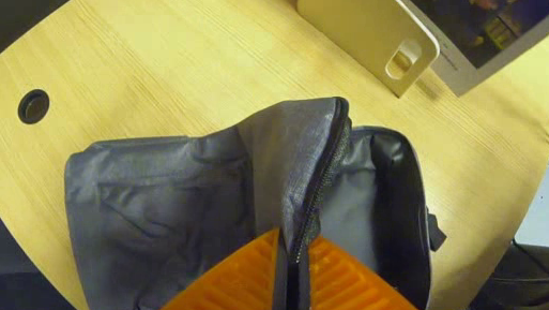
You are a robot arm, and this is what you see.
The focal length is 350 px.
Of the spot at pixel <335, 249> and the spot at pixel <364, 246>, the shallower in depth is the spot at pixel <335, 249>.
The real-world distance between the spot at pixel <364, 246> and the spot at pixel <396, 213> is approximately 57 mm.
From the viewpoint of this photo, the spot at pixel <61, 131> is 411 mm away.
